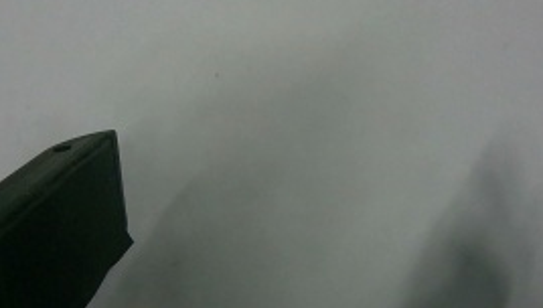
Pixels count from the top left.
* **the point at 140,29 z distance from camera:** 0.132 metres
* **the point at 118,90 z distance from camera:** 0.125 metres
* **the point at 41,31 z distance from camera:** 0.132 metres
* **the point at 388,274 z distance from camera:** 0.107 metres
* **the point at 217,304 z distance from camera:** 0.104 metres
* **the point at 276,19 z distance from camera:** 0.134 metres
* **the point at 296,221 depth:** 0.111 metres
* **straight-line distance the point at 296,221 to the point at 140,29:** 0.074 metres
